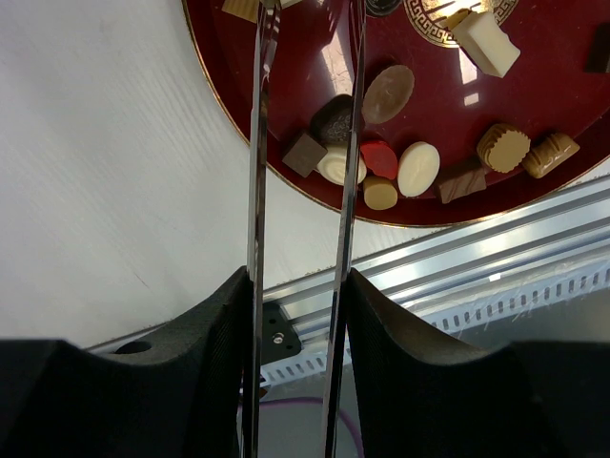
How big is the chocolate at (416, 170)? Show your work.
Physical size: about 3.8 cm
Edge pixels: (404, 195), (429, 144)
Apparent size = sqrt((429 - 404)^2 + (195 - 144)^2) = 57 px
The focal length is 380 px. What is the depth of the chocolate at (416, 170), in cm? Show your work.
Depth = focal length * physical size / apparent size = 380 * 3.8 / 57 = 25.3 cm
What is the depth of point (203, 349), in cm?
7.2
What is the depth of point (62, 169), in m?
0.252
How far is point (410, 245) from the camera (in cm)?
31.3
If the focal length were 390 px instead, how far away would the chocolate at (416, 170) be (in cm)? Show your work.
Depth = focal length * physical size / apparent size = 390 * 3.8 / 57 = 26.0 cm
